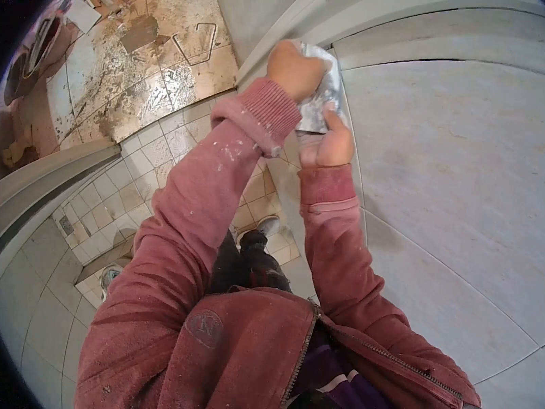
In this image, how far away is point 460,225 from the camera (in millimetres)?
162

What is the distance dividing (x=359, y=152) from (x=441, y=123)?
0.167 meters

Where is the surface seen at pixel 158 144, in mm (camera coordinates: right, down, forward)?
(-553, -287, 867)

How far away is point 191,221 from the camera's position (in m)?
0.203

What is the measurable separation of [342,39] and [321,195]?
0.714 feet

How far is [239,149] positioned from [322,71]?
12.9cm

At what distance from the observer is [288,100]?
19.1 centimetres

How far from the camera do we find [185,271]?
0.601ft

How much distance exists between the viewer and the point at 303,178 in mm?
259

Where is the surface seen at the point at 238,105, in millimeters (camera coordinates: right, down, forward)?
(-35, -98, 190)

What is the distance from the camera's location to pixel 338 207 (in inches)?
9.64

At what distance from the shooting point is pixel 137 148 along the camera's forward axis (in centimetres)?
83.8

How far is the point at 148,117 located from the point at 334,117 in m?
0.859

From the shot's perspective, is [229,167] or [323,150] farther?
[323,150]

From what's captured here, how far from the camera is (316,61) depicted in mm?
190

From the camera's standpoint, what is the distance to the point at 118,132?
72.0 centimetres

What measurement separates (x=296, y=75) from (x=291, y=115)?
1.86 inches

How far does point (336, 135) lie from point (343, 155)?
0.084ft

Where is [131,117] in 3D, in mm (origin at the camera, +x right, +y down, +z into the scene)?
(-644, -386, 720)
